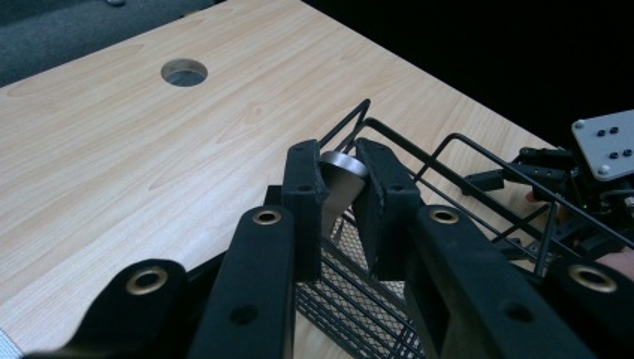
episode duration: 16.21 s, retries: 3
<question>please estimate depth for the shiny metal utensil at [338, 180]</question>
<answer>10.0 centimetres</answer>
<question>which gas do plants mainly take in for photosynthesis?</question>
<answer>carbon dioxide</answer>
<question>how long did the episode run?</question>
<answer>16.21 s</answer>
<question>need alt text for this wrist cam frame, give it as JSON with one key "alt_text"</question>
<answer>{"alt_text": "Black robot gripper holding a silver metal object over a black wire rack on a table"}</answer>
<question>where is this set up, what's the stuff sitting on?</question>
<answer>It's on a light wood-look tabletop with a round hole in it.</answer>
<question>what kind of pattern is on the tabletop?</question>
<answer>light wood grain</answer>
